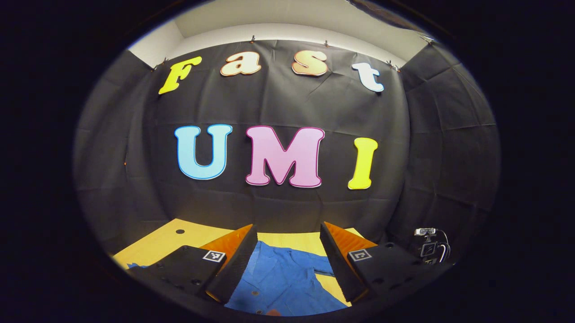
Tell me how far into the scene point x=177, y=104 sits, measured from the camera.
approx. 57.0 cm
Please tell me the depth of point x=314, y=206 as seen from the camera.
approx. 68.1 cm
Along the viewing direction, how far away is point x=248, y=136?
approx. 61.4 cm
Does the gap between the lens and point x=333, y=202 exceed 30 cm? (yes/no)
yes
Point x=349, y=205 — depth?
approx. 68.8 cm
